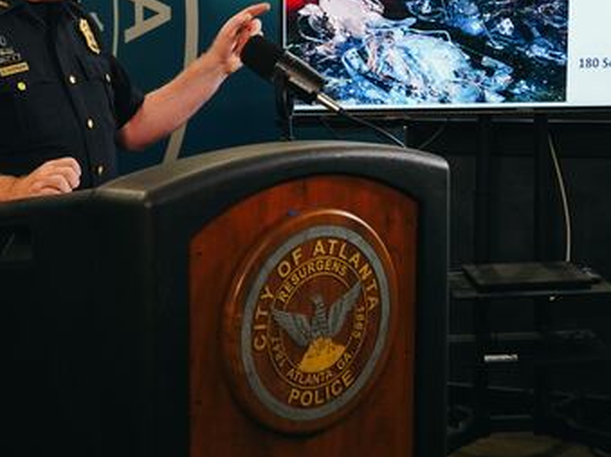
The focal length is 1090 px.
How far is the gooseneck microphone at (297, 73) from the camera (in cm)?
168.6
